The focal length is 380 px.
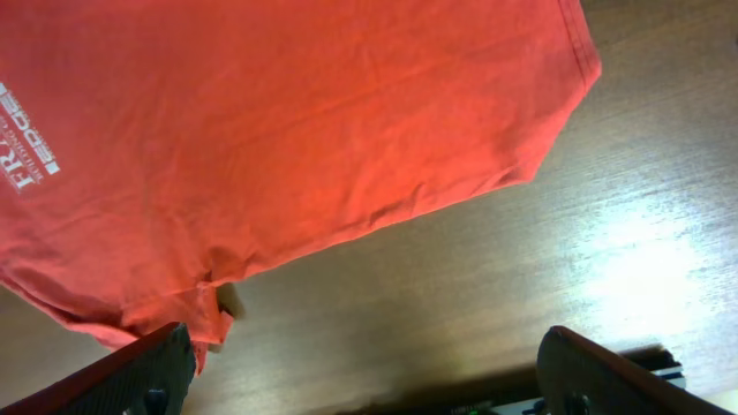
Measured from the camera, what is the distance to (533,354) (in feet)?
1.27

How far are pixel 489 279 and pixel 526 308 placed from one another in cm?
4.9

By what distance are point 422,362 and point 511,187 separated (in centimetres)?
21.2

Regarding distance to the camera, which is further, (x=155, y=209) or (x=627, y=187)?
(x=155, y=209)

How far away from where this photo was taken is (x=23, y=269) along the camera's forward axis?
1.452 ft

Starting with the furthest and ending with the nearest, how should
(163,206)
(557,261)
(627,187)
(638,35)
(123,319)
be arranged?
1. (123,319)
2. (163,206)
3. (557,261)
4. (627,187)
5. (638,35)

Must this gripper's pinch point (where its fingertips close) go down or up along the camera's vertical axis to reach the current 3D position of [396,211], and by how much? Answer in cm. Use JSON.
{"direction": "up", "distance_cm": 3.0}

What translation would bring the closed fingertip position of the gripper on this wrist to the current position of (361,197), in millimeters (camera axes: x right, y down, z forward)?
(-4, -43, 267)

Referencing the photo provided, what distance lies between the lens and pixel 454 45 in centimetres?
31.2

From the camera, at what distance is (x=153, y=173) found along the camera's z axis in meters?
0.39

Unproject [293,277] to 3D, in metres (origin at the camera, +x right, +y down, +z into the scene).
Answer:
(-0.077, 0.076, 0.398)

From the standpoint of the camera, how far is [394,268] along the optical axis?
1.244 ft

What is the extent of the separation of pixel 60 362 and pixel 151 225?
26.0 cm

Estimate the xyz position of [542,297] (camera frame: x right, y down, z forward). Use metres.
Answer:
(0.174, 0.091, 0.367)

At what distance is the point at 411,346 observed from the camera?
0.40 metres

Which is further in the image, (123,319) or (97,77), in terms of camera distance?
(123,319)

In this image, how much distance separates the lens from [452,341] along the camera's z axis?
39.5 cm

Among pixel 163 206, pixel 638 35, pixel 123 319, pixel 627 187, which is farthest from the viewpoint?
pixel 123 319

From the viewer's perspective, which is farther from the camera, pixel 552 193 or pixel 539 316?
pixel 539 316

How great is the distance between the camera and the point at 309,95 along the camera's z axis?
1.116ft

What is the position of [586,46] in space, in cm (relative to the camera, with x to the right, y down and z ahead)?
(17.8, -12.9, 29.9)

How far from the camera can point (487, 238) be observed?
0.36 metres

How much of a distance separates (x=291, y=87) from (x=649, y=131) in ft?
1.02

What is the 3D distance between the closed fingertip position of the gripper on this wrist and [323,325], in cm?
33.4

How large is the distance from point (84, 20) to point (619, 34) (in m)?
0.47

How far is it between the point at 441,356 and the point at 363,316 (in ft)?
0.31

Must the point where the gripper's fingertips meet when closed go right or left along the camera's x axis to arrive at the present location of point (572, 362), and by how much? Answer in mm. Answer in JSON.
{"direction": "right", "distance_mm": 45}
